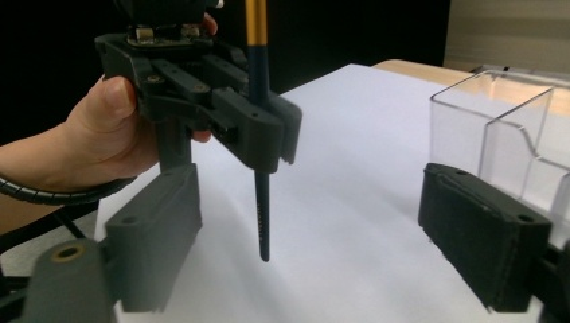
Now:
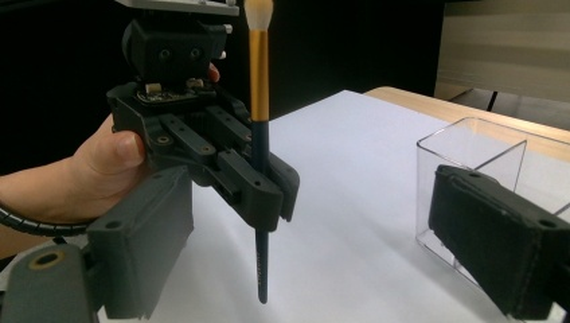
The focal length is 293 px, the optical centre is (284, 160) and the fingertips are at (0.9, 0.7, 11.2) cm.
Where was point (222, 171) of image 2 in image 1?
[217, 109]
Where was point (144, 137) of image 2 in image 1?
[133, 79]
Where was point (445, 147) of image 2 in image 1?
[462, 102]
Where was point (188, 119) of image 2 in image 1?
[183, 67]
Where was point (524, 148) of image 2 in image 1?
[549, 100]
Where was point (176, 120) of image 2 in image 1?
[169, 64]
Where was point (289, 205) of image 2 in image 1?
[291, 143]
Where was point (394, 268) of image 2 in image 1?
[405, 233]
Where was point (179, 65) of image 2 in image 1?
[171, 7]
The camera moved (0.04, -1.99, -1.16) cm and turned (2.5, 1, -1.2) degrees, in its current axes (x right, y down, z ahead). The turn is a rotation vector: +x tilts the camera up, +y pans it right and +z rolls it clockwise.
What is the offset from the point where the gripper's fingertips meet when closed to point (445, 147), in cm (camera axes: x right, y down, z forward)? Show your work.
In image 1: (462, 102)
Lens distortion: small
Without the rotation = (462, 102) rotated by (-2.5, -1, 1.2) degrees = (455, 119)
Parallax in y = 119 - 147 = -28 px
Pixels from centre = 119 - 160 = -41 px
Depth = (focal length * move down - pixels from centre * move ahead) / parallax = (293 * (-1.99) - (-41) * (-1.16)) / (-28) = (-583.07 - 47.56) / (-28) = -630.63 / (-28) = 22.5 cm
Right of the camera = (x - centre x) * depth / focal length = (445 - 284) * 22.5 / 293 = 12.4 cm
Down from the camera = (y - centre y) * depth / focal length = (147 - 160) * 22.5 / 293 = -1.0 cm
Offset = (right, down, depth) - fingertips = (12.4, -1.0, 22.5) - (0.9, 0.7, 11.2) = (11.5, -1.7, 11.3) cm
Would closing now pinch that exact spot? no
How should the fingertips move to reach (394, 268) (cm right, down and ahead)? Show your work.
In image 1: (405, 233)
Lens distortion: small
Without the rotation = (405, 233) rotated by (-2.5, -1, 1.2) degrees = (399, 249)
Parallax in y = 249 - 268 = -19 px
Pixels from centre = 249 - 160 = 89 px
Depth = (focal length * move down - pixels from centre * move ahead) / parallax = (293 * (-1.99) - 89 * (-1.16)) / (-19) = (-583.07 - (-103.24)) / (-19) = -479.83 / (-19) = 25.3 cm
Right of the camera = (x - centre x) * depth / focal length = (394 - 284) * 25.3 / 293 = 9.5 cm
Down from the camera = (y - centre y) * depth / focal length = (268 - 160) * 25.3 / 293 = 9.3 cm
Offset = (right, down, depth) - fingertips = (9.5, 9.3, 25.3) - (0.9, 0.7, 11.2) = (8.6, 8.6, 14.1) cm
Would closing now pinch that exact spot? no
